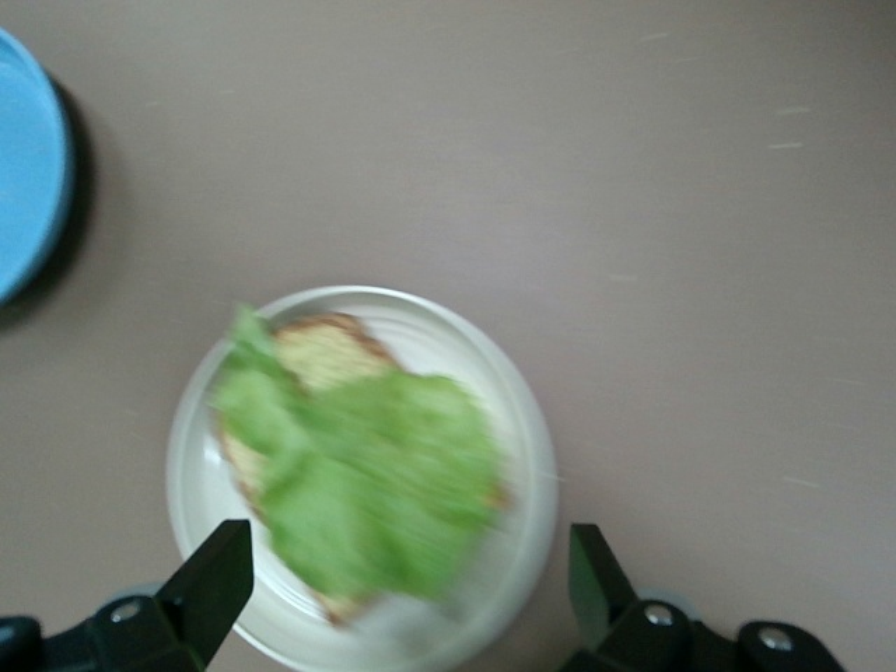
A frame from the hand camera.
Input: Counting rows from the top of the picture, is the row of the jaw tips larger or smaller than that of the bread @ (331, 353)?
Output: larger
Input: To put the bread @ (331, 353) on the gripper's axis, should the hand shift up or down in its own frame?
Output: up
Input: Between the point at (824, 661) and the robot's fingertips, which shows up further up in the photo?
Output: the robot's fingertips
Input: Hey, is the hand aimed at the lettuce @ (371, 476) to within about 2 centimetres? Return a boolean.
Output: false
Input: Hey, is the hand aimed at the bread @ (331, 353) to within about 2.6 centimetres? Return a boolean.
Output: false
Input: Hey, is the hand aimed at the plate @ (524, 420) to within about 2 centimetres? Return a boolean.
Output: false
